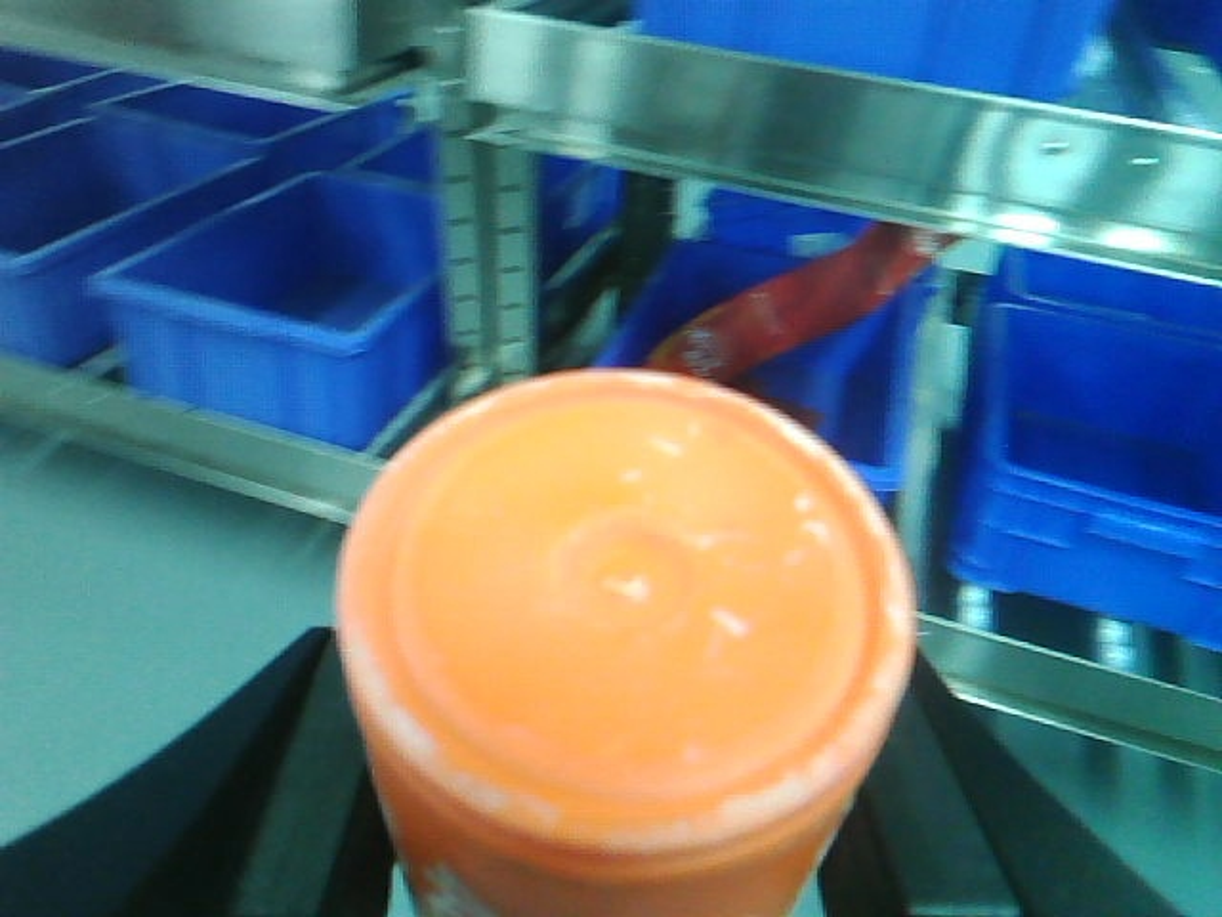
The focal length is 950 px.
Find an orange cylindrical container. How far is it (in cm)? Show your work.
Position in the image: (629, 633)
Endpoints: (338, 642), (913, 642)
Apparent size = 913 - 338 = 575 px
Physical size ≈ 5.0 cm
Depth = focal length * physical size / apparent size = 950 * 5.0 / 575 = 8.3 cm
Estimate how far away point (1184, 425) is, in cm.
118.0
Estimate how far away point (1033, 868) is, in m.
0.073
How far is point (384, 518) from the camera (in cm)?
9.0
